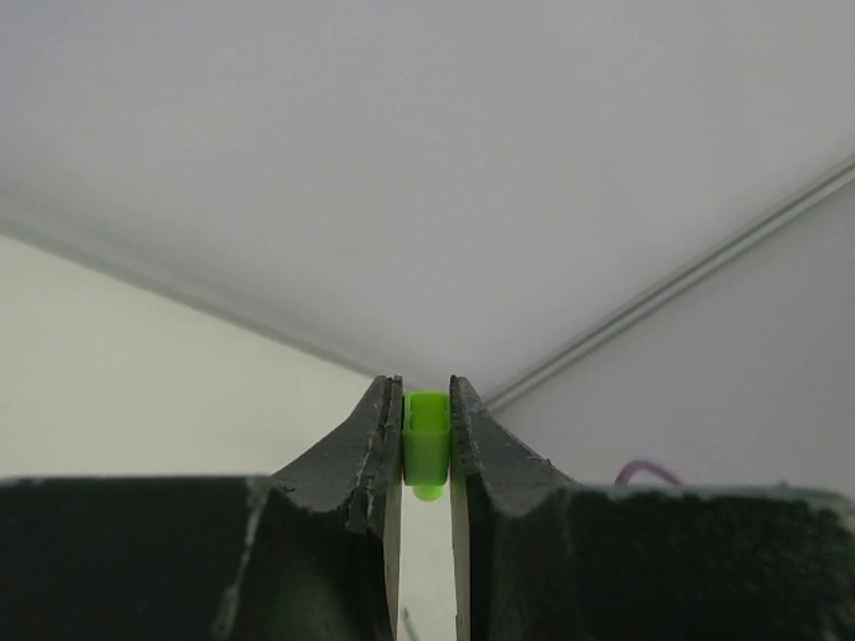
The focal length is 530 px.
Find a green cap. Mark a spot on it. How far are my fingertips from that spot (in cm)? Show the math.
Where the fingertips would meet: at (428, 389), depth ≈ 14.9 cm
Green cap: at (426, 452), depth ≈ 12.0 cm
Ahead = object depth − fingertip depth = 12.0 − 14.9 = -2.9 cm
Right of the fingertips ≈ 0.0 cm
Down from the fingertips ≈ 1.1 cm
Straight-line distance = √(ahead² + right² + down²) = √((-2.9)² + 0.0² + 1.1²) = 3.1 cm
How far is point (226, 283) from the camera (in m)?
0.539
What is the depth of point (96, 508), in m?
0.033
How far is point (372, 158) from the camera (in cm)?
48.4
